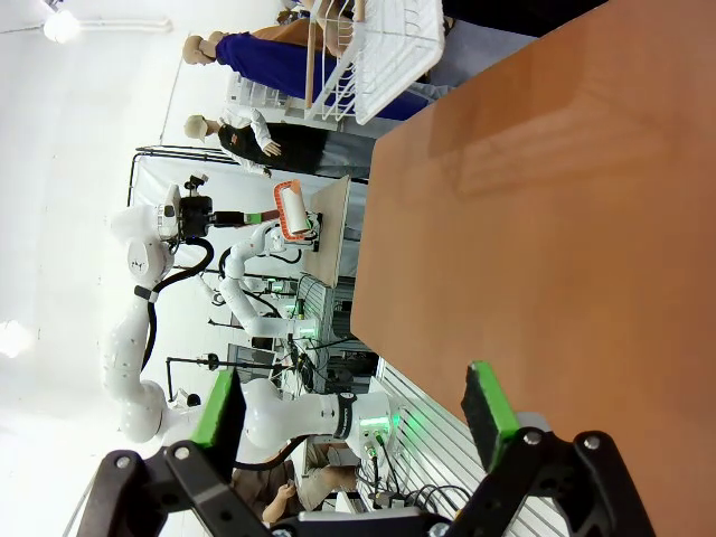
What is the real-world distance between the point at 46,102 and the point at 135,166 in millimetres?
1433

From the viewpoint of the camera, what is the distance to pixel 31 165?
291.8cm

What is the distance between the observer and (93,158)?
312.3 cm

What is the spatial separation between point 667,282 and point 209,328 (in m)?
3.806

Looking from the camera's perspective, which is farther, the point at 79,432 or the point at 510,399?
the point at 79,432

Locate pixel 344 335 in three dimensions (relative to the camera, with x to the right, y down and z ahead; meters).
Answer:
(-0.083, 0.330, 2.264)

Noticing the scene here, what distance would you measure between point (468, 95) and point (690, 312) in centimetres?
56.9

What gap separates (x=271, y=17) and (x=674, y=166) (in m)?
4.020

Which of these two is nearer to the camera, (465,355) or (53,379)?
(465,355)

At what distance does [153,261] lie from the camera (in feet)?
2.667

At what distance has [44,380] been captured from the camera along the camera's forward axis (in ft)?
10.522

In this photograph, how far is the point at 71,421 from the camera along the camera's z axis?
3.268 metres

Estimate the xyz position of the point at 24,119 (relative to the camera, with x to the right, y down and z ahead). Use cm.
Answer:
(-332.5, -156.2, 280.0)

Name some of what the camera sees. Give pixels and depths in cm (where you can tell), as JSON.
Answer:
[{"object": "rack", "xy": [380, 46]}, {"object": "table", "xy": [559, 224], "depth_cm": 45.8}]

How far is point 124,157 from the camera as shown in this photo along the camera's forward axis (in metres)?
3.214

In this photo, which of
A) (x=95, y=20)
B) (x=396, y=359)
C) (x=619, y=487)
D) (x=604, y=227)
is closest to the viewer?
(x=619, y=487)

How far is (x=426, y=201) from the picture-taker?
2.712ft

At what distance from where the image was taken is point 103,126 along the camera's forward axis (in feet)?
10.191
